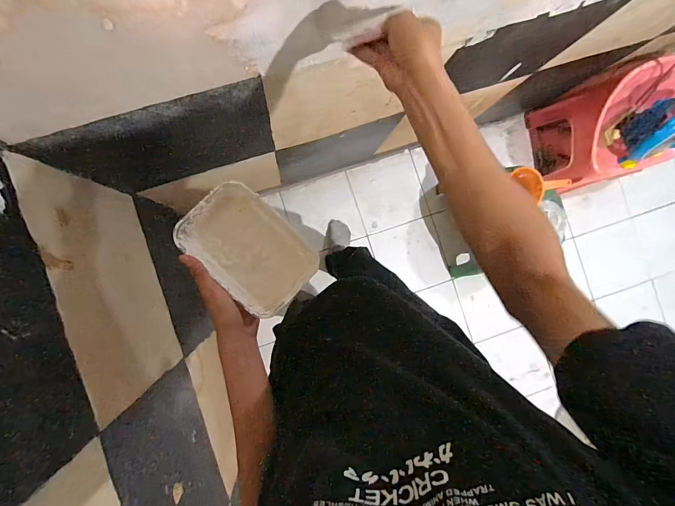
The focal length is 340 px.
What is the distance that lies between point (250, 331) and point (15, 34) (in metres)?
0.40

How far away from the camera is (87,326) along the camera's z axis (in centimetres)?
55.8

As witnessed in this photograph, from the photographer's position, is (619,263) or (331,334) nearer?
(331,334)

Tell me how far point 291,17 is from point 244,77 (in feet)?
0.43

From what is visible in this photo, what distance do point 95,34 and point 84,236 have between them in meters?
0.41

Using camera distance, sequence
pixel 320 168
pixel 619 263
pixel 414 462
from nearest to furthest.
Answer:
pixel 414 462 < pixel 320 168 < pixel 619 263

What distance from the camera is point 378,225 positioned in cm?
154.2

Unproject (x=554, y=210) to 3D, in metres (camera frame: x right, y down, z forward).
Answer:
(0.736, -0.144, 1.201)

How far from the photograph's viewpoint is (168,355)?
2.593 feet

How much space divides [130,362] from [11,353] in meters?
0.25

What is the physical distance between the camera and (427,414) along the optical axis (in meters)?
0.43

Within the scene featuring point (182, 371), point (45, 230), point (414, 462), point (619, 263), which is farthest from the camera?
point (619, 263)

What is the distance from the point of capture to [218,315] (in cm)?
42.6

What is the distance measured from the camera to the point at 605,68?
1.13m

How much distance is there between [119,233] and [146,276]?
125mm

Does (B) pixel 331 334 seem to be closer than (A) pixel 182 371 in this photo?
Yes

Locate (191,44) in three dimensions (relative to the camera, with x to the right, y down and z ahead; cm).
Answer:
(-18.6, -26.4, 42.6)

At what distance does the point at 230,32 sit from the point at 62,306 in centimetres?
46.8

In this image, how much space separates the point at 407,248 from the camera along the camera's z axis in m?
1.53

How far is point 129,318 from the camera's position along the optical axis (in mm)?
694

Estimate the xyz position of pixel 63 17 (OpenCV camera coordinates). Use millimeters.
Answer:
(-266, -228, 318)

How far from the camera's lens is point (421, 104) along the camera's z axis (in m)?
0.38

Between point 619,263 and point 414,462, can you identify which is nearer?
point 414,462
